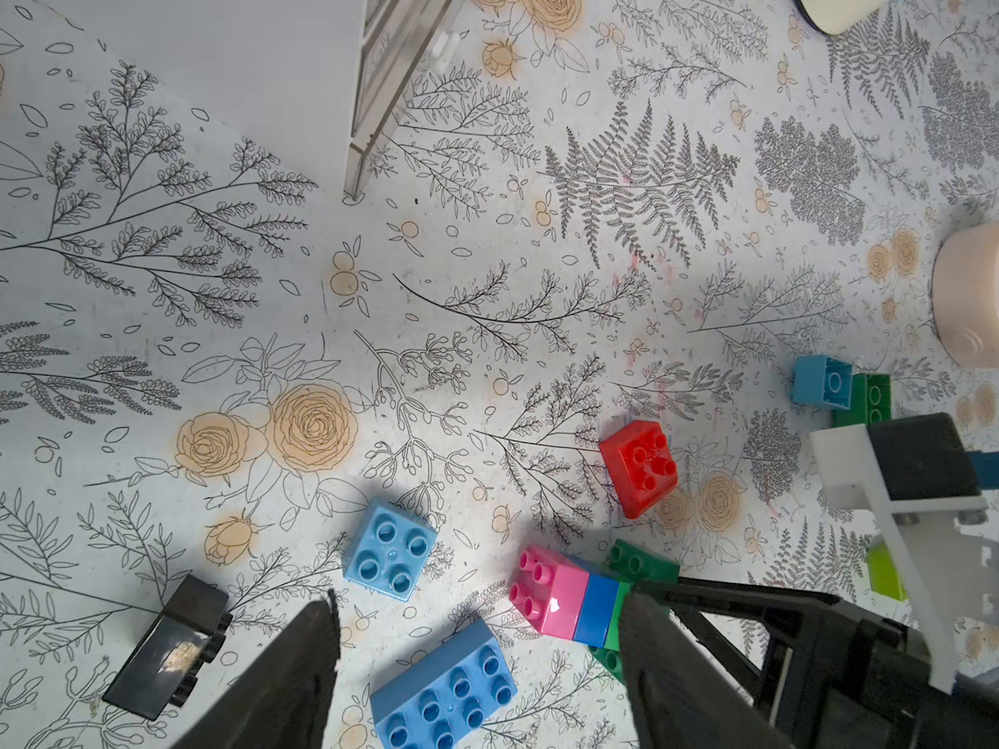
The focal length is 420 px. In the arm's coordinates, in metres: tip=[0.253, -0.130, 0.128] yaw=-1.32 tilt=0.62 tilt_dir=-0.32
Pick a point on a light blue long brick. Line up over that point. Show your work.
Light blue long brick: pixel (443, 686)
Going straight down, the gripper lands at: (391, 506)
Offset right in the picture ≈ 0.025 m
Offset up in the picture ≈ -0.081 m
Picture right, in the arm's axes = (cos(yaw), sin(yaw)) = (cos(-1.32), sin(-1.32)) = (0.248, -0.969)
Picture up, in the arm's axes = (-sin(yaw), cos(yaw)) = (0.969, 0.248)
Move = offset right · picture right + offset up · picture up = 0.025 · (0.248, -0.969) + (-0.081) · (0.969, 0.248) = (-0.072, -0.044) m
New position = tip + move = (0.253, -0.130) + (-0.072, -0.044) = (0.181, -0.174) m
Length of the move = √((-0.072)² + (-0.044)²) = 0.084 m
Already lined up (within 0.02 m)? 0.084 ≥ 0.02, so no
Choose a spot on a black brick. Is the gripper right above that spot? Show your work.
Black brick: pixel (170, 648)
Going straight down, the gripper lands at: (391, 506)
Offset right in the picture ≈ -0.080 m
Offset up in the picture ≈ -0.036 m
Picture right, in the arm's axes = (cos(yaw), sin(yaw)) = (cos(-1.32), sin(-1.32)) = (0.248, -0.969)
Picture up, in the arm's axes = (-sin(yaw), cos(yaw)) = (0.969, 0.248)
Move = offset right · picture right + offset up · picture up = -0.080 · (0.248, -0.969) + (-0.036) · (0.969, 0.248) = (-0.055, 0.069) m
New position = tip + move = (0.253, -0.130) + (-0.055, 0.069) = (0.198, -0.061) m
Length of the move = √((-0.055)² + 0.069²) = 0.088 m
Lined up (within 0.02 m)? 0.088 ≥ 0.02, so no
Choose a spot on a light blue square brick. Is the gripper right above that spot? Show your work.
Light blue square brick: pixel (391, 552)
Going straight down, the gripper lands at: (391, 506)
Offset right in the picture ≈ 0.000 m
Offset up in the picture ≈ -0.019 m
Picture right, in the arm's axes = (cos(yaw), sin(yaw)) = (cos(-1.32), sin(-1.32)) = (0.248, -0.969)
Picture up, in the arm's axes = (-sin(yaw), cos(yaw)) = (0.969, 0.248)
Move = offset right · picture right + offset up · picture up = 0.000 · (0.248, -0.969) + (-0.019) · (0.969, 0.248) = (-0.018, -0.005) m
New position = tip + move = (0.253, -0.130) + (-0.018, -0.005) = (0.235, -0.135) m
Length of the move = √((-0.018)² + (-0.005)²) = 0.019 m
Lined up (within 0.02 m)? 0.019 < 0.02, so yes
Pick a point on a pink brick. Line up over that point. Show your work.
Pink brick: pixel (546, 593)
Going straight down, the gripper lands at: (391, 506)
Offset right in the picture ≈ 0.073 m
Offset up in the picture ≈ -0.044 m
Picture right, in the arm's axes = (cos(yaw), sin(yaw)) = (cos(-1.32), sin(-1.32)) = (0.248, -0.969)
Picture up, in the arm's axes = (-sin(yaw), cos(yaw)) = (0.969, 0.248)
Move = offset right · picture right + offset up · picture up = 0.073 · (0.248, -0.969) + (-0.044) · (0.969, 0.248) = (-0.025, -0.082) m
New position = tip + move = (0.253, -0.130) + (-0.025, -0.082) = (0.228, -0.212) m
Length of the move = √((-0.025)² + (-0.082)²) = 0.086 m
Already lined up (within 0.02 m)? 0.086 ≥ 0.02, so no
